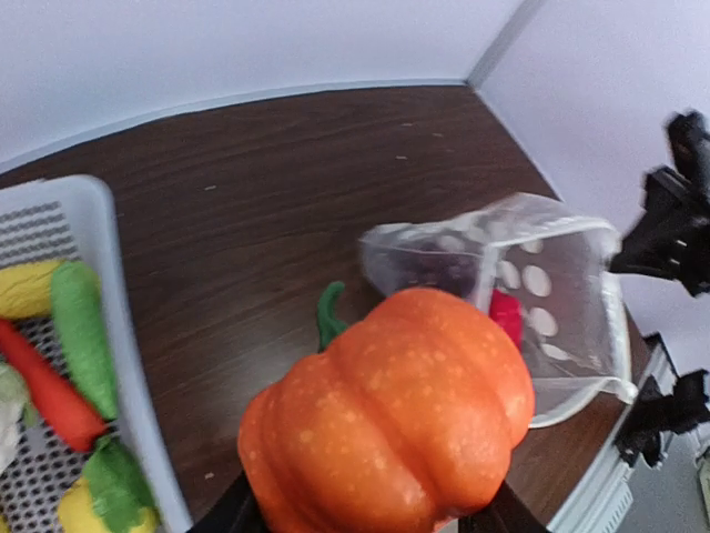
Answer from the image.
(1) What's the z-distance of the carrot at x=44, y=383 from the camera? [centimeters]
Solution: about 21.6 centimetres
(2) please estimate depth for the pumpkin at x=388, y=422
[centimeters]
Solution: about 6.4 centimetres
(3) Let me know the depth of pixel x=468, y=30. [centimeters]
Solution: about 60.7 centimetres
